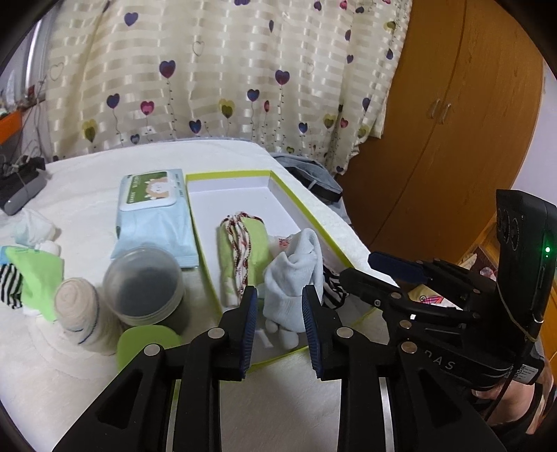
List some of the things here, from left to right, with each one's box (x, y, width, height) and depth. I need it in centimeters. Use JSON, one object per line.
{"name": "blue wet wipes pack", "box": [111, 169, 88, 99], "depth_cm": 18.2}
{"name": "green plastic lid", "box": [116, 325, 65, 47], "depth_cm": 10.3}
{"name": "white shallow box", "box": [186, 170, 186, 195], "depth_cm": 32.0}
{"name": "green cloth", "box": [218, 218, 55, 69], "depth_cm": 21.1}
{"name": "gray backpack", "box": [270, 153, 81, 71], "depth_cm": 78.4}

